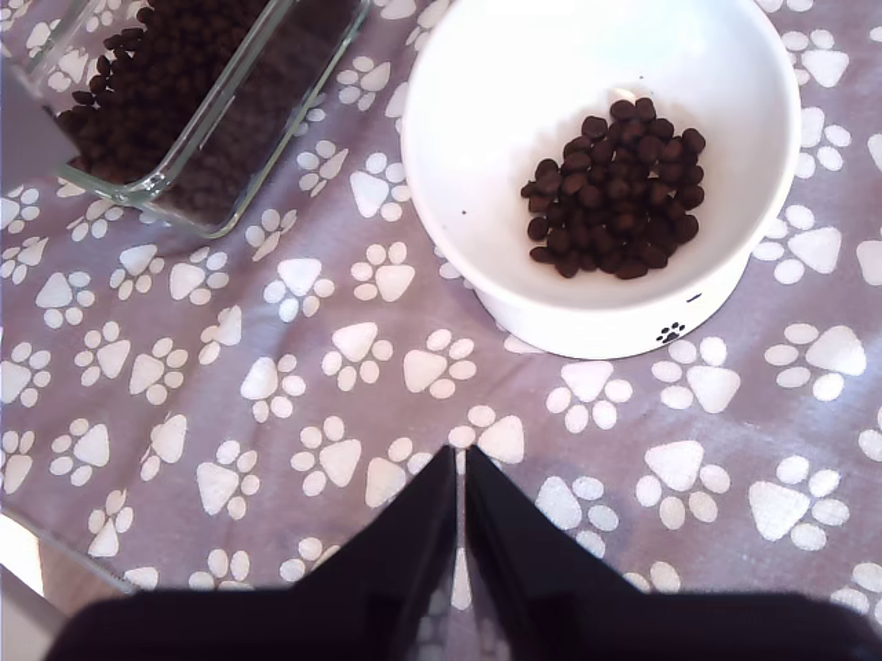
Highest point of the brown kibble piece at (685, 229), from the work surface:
4.1 cm.
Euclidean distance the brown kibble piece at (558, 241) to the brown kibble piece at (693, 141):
6.0 cm.
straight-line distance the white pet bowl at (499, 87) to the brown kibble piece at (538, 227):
5.5 cm.
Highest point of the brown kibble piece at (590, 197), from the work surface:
4.5 cm.
